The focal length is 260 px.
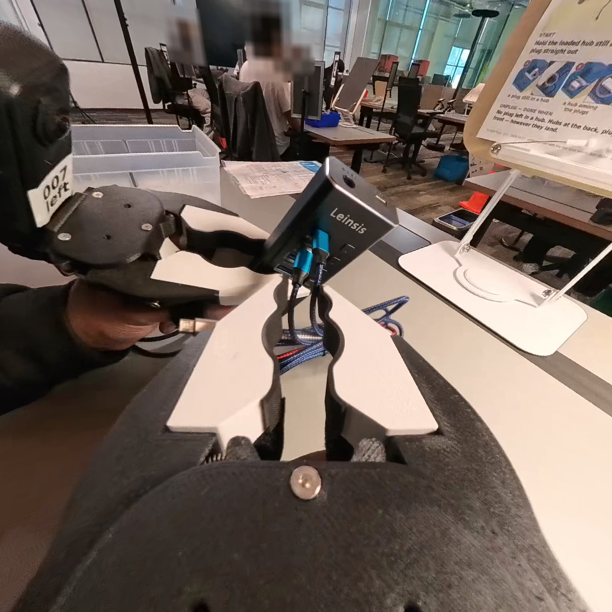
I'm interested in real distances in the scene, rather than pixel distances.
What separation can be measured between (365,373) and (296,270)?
8.3 cm

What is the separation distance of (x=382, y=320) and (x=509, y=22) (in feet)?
24.753

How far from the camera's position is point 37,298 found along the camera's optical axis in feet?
0.645

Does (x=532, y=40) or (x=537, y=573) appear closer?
(x=537, y=573)

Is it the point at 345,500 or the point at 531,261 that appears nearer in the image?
the point at 345,500

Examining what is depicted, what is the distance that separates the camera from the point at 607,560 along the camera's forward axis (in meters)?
0.170

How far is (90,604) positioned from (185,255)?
159mm

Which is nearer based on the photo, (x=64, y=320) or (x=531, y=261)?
(x=64, y=320)

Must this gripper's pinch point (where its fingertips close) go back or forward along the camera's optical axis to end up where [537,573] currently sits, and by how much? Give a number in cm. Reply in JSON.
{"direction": "back", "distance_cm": 11.0}

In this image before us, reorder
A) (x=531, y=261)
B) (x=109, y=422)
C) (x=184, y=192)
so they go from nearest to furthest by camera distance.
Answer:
(x=109, y=422)
(x=184, y=192)
(x=531, y=261)

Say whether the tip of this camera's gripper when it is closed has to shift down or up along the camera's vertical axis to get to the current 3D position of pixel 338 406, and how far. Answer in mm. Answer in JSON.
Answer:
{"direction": "down", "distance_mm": 41}

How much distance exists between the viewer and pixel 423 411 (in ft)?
0.227

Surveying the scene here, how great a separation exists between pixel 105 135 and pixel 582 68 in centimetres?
73.4

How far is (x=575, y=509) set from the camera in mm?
190

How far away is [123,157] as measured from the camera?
1.252 feet

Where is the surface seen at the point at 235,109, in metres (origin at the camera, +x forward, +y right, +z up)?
(1.935, -0.530, 1.483)

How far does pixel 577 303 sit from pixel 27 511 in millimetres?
626

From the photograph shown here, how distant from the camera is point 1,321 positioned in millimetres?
187

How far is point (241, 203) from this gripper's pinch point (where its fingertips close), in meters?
0.445

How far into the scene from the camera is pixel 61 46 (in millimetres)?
4282

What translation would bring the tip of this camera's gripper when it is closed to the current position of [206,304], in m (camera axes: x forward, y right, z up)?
(0.022, -0.067, -0.012)

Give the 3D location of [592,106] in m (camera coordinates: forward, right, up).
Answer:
(0.283, 0.315, 0.219)

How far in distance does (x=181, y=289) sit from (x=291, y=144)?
7.728 feet

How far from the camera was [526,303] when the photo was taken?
0.359m

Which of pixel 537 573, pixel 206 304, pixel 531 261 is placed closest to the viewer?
pixel 537 573

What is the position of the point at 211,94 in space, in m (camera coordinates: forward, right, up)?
(2.930, -1.075, 2.414)

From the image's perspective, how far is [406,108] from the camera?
10.894ft
